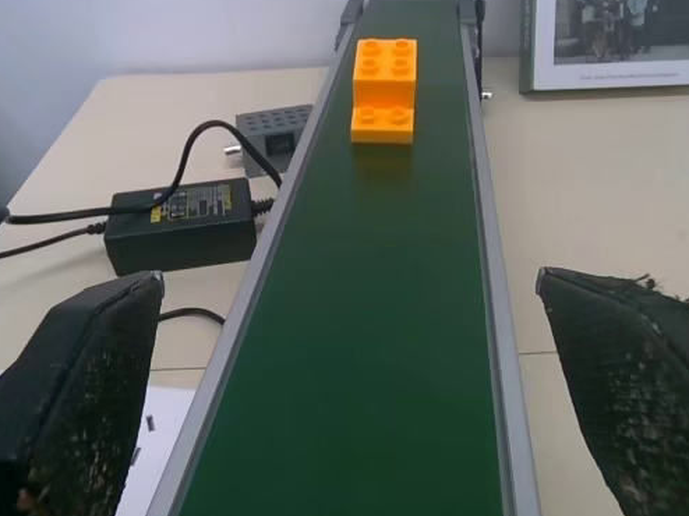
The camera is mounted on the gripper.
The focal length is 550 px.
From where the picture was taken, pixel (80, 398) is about 6.5 cm away.
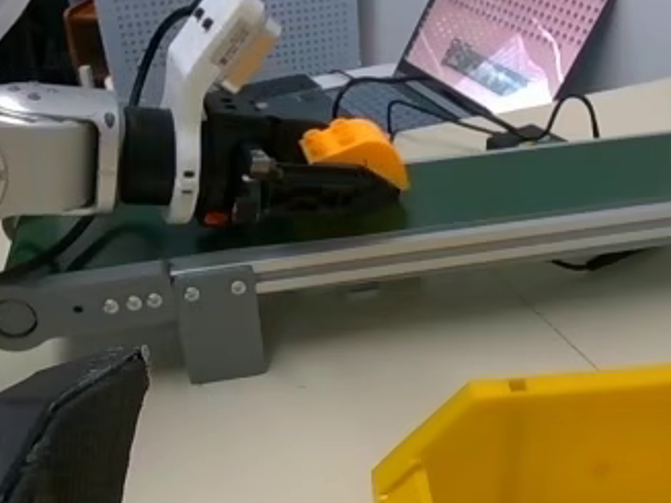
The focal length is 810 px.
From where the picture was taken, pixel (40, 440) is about 7.1 cm away.
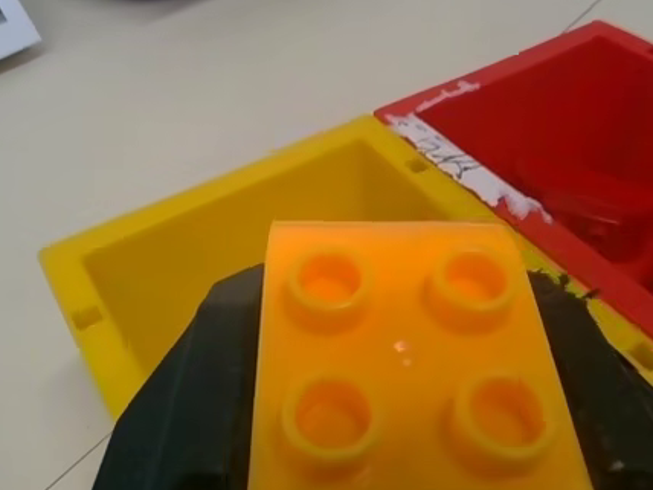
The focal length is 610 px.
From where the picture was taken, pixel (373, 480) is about 5.8 cm away.
